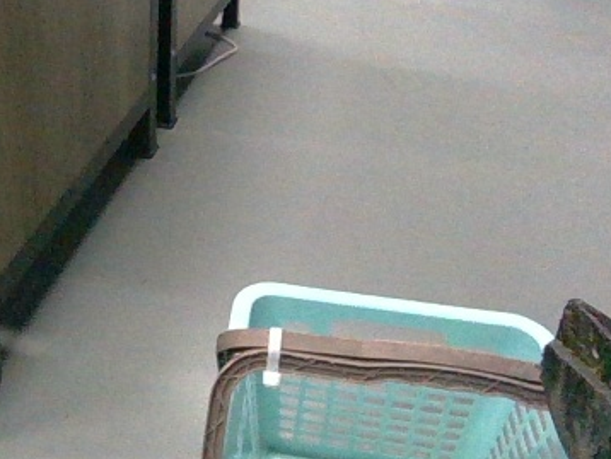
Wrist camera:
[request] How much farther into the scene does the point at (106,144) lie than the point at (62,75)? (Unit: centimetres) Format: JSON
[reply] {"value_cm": 20.2}
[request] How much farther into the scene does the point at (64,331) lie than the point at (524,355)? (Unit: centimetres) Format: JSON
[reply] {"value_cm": 17.2}
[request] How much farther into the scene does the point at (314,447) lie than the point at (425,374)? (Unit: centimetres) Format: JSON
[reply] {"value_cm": 27.6}
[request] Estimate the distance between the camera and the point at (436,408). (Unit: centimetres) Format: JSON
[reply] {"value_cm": 66.9}
